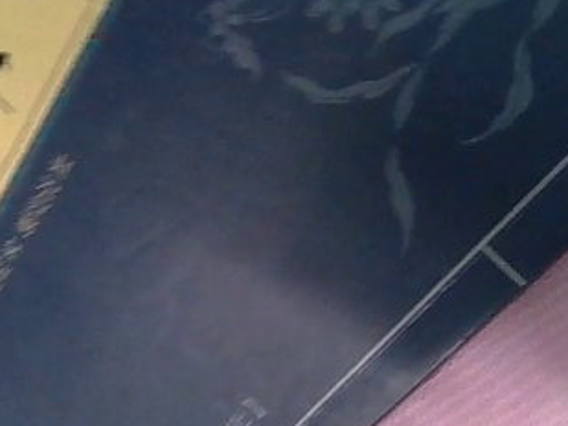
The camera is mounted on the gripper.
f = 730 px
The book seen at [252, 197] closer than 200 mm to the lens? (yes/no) Yes
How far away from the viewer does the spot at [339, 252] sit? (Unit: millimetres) About 129 mm
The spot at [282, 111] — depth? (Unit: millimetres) About 129 mm
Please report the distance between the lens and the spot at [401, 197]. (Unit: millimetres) About 124 mm
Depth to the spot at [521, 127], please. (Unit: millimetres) About 115 mm
